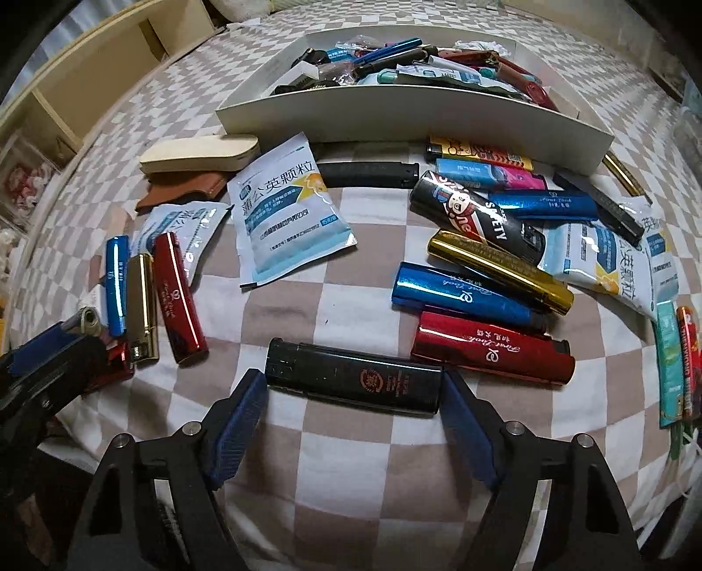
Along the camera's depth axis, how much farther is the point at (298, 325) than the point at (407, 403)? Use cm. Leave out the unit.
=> 2.7
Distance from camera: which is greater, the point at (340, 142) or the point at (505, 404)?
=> point at (340, 142)
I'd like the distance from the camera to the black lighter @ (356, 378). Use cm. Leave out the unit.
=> 10.8
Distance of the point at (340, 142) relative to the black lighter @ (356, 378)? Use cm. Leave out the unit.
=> 17.1
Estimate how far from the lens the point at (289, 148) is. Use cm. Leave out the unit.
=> 16.4
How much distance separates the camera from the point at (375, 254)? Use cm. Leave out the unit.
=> 13.9
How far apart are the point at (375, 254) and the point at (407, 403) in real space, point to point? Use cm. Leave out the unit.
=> 7.6
